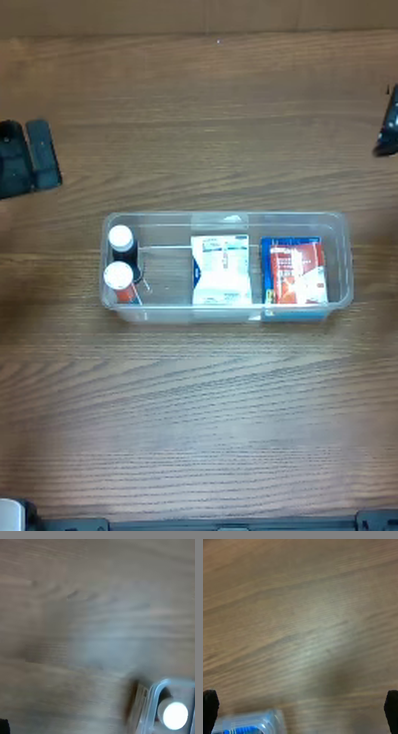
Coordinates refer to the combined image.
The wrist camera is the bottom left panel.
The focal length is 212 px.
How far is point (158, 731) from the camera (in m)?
0.35
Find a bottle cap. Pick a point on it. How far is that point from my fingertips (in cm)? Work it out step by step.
Where the fingertips would meet: at (107, 731), depth ≈ 9.5 cm
Bottle cap: at (174, 714), depth ≈ 23.4 cm
Ahead = object depth − fingertip depth = 23.4 − 9.5 = 13.9 cm
Right of the fingertips ≈ 7.3 cm
Down from the fingertips ≈ 3.1 cm
Total distance = √(ahead² + right² + down²) = √(13.9² + 7.3² + 3.1²) = 16.0 cm
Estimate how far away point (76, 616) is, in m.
0.33
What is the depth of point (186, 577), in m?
0.35
